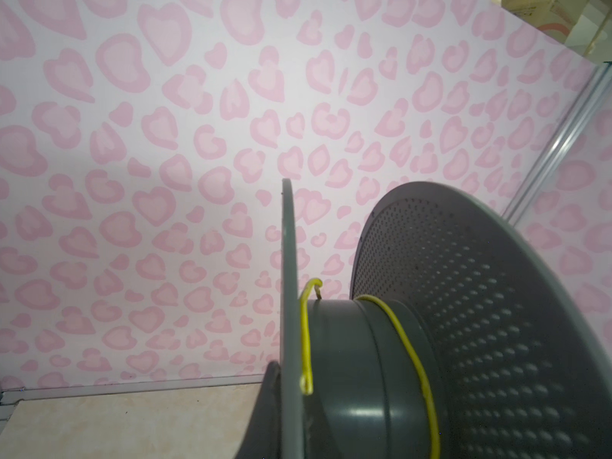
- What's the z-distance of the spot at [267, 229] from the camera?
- 22.5 inches.
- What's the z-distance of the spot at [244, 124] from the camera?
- 18.3 inches.
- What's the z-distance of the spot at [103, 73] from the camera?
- 14.2 inches.
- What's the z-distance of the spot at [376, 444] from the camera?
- 3.5 inches.
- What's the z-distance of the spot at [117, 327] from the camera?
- 21.5 inches.
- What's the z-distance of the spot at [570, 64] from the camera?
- 24.9 inches.
